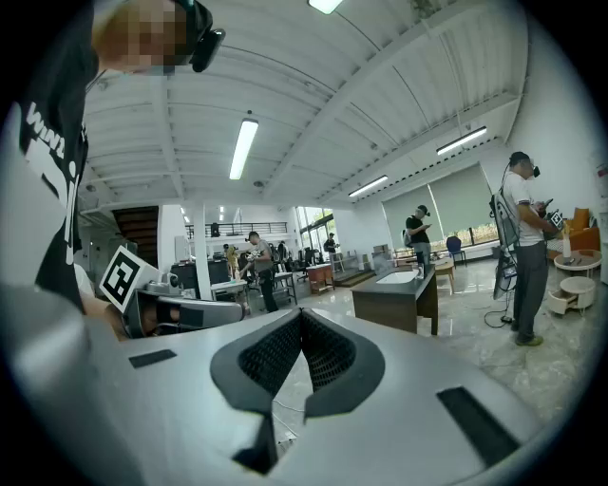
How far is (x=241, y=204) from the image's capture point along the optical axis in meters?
3.327

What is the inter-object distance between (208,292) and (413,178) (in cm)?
636.2

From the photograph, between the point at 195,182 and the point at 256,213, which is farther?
the point at 256,213

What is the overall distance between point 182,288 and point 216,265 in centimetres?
90.2

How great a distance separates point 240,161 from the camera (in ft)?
6.098

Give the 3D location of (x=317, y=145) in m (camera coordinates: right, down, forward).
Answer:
(0.242, -1.668, 2.266)

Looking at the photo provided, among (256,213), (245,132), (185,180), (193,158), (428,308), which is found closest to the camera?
(428,308)

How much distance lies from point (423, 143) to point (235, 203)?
169.12 inches

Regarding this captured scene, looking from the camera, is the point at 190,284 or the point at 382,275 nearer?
the point at 382,275

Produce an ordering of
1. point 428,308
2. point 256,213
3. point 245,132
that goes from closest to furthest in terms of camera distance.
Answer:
point 428,308 < point 245,132 < point 256,213

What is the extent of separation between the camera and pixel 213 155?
6.314ft

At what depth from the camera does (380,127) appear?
188.7 centimetres

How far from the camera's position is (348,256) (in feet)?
19.444

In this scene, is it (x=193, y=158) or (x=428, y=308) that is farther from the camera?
(x=193, y=158)

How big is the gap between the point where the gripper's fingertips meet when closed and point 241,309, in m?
0.101

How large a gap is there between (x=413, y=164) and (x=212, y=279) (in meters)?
5.908

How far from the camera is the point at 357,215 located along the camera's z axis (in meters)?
5.777

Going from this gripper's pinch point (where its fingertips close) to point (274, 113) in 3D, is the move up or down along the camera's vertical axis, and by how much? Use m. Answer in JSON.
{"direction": "up", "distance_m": 1.706}

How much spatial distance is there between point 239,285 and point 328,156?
313.2cm

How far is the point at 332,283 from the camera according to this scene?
397.7 cm

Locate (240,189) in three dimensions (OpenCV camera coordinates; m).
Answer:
(-1.538, -1.220, 3.203)

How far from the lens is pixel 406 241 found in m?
2.542

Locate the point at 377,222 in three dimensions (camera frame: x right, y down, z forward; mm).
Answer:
(2813, -649, 5104)

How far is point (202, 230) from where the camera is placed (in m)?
2.678

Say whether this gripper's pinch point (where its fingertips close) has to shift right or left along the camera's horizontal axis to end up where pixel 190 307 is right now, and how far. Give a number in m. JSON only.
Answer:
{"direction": "left", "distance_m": 0.129}

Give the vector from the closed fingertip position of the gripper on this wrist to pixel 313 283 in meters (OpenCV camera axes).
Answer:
(0.280, 1.170, 3.767)

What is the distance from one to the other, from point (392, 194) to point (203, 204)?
18.672 ft
